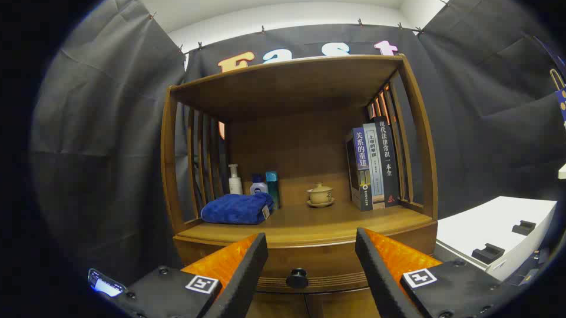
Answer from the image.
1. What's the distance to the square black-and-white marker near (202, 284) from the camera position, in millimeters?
The square black-and-white marker near (202, 284) sits about 64 mm away.
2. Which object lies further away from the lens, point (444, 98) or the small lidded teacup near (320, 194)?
Point (444, 98), I'd say.
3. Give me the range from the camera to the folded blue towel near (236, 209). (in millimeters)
It's roughly 461 mm from the lens.
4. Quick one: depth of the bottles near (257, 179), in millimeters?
Around 642 mm.
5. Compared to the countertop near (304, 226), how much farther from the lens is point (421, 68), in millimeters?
By about 535 mm.
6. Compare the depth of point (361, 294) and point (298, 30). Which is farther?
Point (298, 30) is farther.
